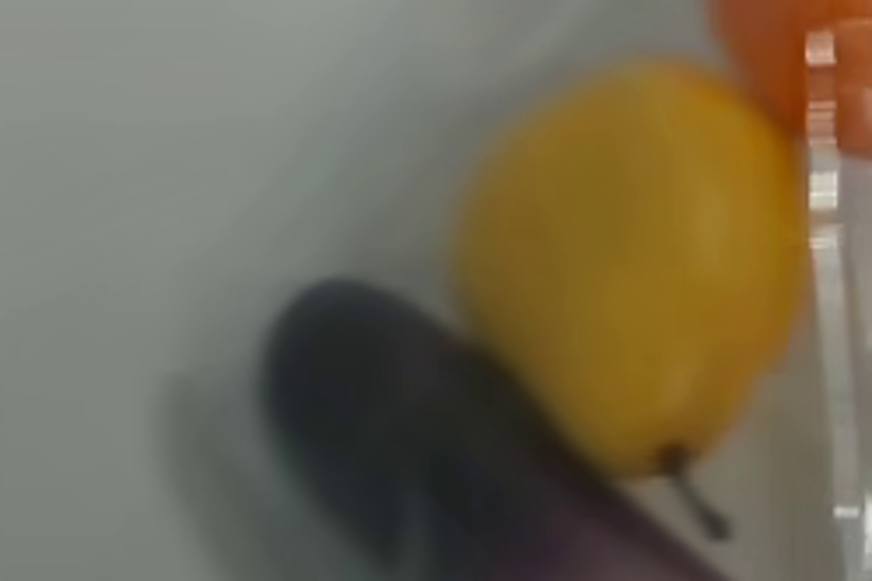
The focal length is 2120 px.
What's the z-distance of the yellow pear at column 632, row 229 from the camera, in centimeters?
Around 43.0 cm.
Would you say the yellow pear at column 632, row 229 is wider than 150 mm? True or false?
false
